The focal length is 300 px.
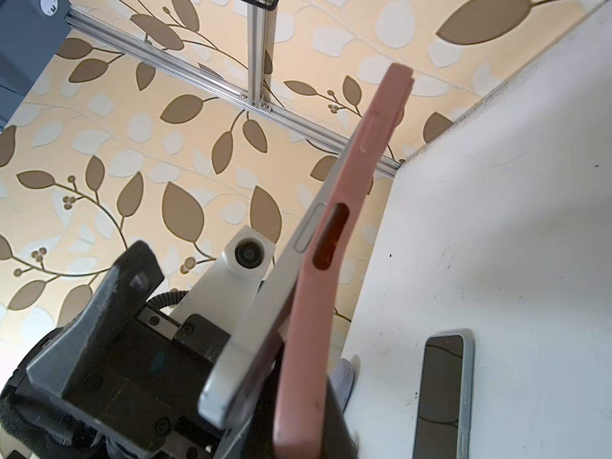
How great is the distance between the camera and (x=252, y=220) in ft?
2.551

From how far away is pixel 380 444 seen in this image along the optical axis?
427mm

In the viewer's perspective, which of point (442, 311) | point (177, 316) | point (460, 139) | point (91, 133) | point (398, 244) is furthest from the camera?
point (91, 133)

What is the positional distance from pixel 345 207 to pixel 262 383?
2.08 inches

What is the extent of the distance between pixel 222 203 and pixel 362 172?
71.7 cm

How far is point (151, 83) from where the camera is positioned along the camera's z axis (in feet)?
2.581

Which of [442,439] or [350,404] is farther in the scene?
[350,404]

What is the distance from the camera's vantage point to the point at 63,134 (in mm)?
725

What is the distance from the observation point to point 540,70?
15.44 inches

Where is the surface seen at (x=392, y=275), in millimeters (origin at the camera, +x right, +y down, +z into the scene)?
(164, 81, 581)

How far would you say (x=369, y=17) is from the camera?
47.5cm

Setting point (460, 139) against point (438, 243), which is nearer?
point (438, 243)

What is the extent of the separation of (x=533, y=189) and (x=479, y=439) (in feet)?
0.790

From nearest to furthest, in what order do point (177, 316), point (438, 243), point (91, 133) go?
point (177, 316) → point (438, 243) → point (91, 133)

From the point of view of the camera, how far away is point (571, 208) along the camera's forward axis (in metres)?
0.282

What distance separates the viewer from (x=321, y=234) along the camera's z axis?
0.084 metres

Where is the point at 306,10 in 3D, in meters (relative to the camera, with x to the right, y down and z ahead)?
(0.000, -0.350, 0.503)

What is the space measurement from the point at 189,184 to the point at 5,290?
45.0cm

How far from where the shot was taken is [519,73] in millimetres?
437

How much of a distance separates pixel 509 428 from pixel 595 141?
0.821ft

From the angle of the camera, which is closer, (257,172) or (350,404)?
(350,404)

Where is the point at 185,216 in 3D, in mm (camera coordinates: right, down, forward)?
(-303, -31, 749)

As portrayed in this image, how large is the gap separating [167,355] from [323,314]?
0.161m
